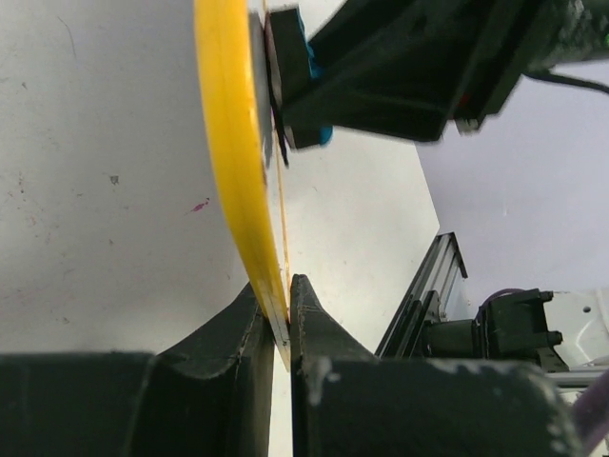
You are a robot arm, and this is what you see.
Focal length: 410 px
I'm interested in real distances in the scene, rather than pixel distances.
What distance separates the point at (105, 327) from the point at (349, 324)? Tell me briefly.
Answer:
0.231 m or so.
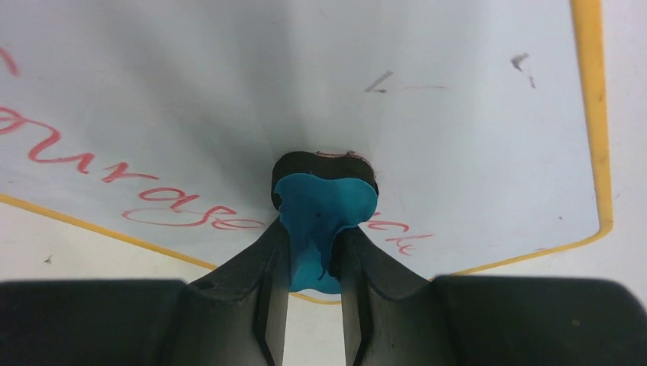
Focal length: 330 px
What distance separates the point at (238, 62) from the point at (339, 49)? Tell me briefly.
Answer:
0.030 m or so.
